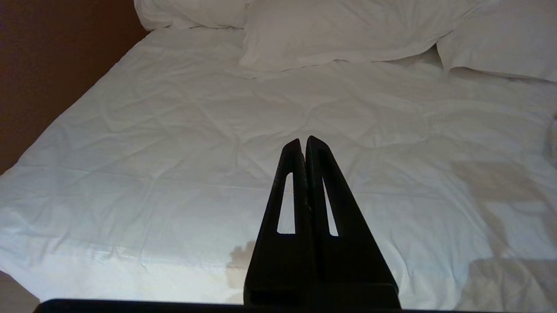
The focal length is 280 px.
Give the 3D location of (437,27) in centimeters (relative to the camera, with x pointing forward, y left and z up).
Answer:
(85.9, -47.8, 40.8)

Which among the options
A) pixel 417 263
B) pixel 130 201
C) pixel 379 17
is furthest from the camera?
pixel 379 17

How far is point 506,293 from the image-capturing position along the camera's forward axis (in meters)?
0.433

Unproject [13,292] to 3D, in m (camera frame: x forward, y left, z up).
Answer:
(1.016, 0.956, -0.471)

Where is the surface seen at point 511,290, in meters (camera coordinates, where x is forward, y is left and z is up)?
(0.434, -0.355, -0.198)

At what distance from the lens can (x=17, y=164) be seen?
0.635 m

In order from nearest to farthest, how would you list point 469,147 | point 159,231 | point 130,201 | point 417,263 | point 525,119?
point 417,263, point 159,231, point 130,201, point 469,147, point 525,119

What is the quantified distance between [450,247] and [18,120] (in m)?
1.836

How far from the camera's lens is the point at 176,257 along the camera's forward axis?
1.582ft

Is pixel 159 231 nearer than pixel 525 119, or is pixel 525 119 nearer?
pixel 159 231

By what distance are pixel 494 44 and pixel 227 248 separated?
0.869m

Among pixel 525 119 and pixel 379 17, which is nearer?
pixel 525 119

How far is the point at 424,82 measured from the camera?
811mm

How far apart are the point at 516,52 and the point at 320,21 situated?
1.795 feet

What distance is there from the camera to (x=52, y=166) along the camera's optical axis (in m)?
0.618

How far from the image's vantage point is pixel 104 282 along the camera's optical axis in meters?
0.524

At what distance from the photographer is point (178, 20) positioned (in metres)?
1.131

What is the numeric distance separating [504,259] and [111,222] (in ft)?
2.225

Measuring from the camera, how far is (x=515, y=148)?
0.614 meters

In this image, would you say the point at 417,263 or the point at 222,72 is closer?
the point at 417,263

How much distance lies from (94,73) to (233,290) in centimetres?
194.1

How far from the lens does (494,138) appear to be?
638mm

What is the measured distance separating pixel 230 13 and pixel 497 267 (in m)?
1.102
